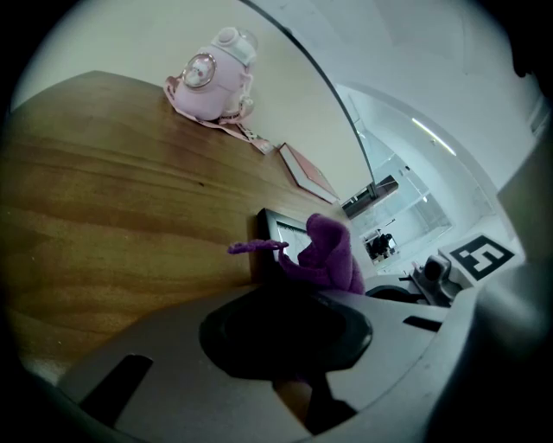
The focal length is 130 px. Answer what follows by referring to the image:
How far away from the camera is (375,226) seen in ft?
8.736

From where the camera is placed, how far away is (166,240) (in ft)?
0.248

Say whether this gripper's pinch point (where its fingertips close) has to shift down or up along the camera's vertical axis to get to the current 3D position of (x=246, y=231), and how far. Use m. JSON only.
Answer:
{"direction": "up", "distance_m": 0.041}

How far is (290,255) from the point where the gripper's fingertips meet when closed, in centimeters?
3.9

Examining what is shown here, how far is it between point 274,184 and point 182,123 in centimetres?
18.9

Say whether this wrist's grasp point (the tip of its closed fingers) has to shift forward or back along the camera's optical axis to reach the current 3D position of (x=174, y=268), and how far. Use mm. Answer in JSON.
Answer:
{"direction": "back", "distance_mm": 39}

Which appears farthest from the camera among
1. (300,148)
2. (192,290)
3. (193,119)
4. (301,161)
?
(300,148)

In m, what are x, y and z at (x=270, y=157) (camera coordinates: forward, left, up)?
(0.315, 0.021, 0.161)

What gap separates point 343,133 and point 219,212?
53.7cm

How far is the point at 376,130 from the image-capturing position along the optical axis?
2632 mm

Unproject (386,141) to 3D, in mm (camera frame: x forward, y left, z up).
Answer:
(2504, -2808, 2044)

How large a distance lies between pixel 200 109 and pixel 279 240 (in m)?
0.246

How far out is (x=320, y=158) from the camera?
0.501m

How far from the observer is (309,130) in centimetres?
38.0

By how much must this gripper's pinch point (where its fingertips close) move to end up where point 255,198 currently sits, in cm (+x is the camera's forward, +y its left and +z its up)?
(6.5, 4.0, 8.3)

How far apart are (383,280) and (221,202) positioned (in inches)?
7.71

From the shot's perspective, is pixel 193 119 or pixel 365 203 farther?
pixel 365 203

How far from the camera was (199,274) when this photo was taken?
0.264 feet

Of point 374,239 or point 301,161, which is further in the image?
point 374,239

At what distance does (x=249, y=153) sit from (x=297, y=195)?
0.138 metres

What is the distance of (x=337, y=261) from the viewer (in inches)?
3.71

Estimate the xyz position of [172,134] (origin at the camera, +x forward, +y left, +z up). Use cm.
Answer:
(12.4, 14.0, 11.2)

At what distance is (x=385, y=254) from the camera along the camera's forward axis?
3094 millimetres

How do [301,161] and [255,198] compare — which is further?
[301,161]

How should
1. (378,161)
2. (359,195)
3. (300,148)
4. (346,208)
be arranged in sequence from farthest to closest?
(378,161) → (346,208) → (359,195) → (300,148)

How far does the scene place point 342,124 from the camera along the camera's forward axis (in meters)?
0.383

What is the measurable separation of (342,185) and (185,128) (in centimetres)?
77.2
